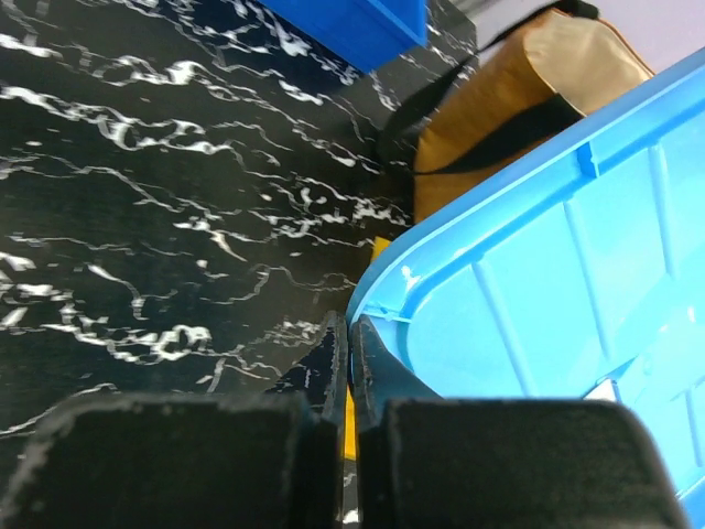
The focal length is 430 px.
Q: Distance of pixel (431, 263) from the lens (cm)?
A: about 14.6 centimetres
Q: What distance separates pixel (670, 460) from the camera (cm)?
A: about 23.0 centimetres
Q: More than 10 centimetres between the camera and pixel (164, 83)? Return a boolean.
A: true
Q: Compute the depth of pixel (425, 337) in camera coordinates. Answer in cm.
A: about 15.3 centimetres
